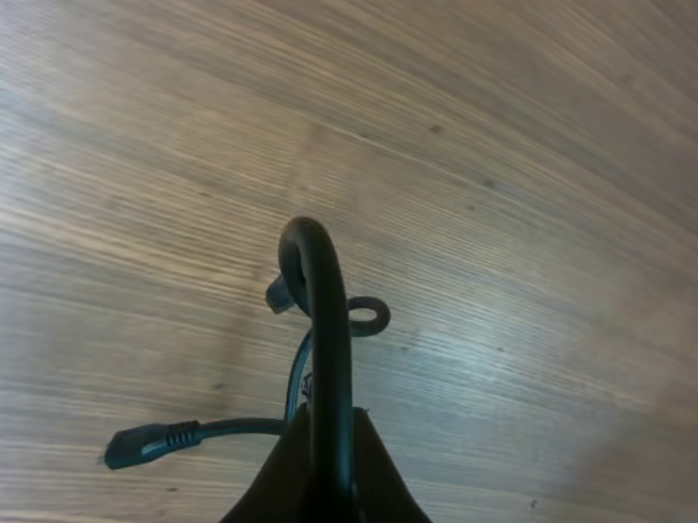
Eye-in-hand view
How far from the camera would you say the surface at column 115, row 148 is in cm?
About 21.0 cm.
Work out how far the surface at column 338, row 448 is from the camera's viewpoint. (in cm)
About 7.0 cm.
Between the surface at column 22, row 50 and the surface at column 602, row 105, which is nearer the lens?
The surface at column 22, row 50.
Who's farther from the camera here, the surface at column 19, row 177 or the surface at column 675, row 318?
The surface at column 675, row 318.
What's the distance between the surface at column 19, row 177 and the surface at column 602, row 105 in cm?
About 35.6 cm.
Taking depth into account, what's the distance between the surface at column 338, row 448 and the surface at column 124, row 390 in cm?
About 18.8 cm.
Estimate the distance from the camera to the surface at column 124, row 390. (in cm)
About 22.1 cm.
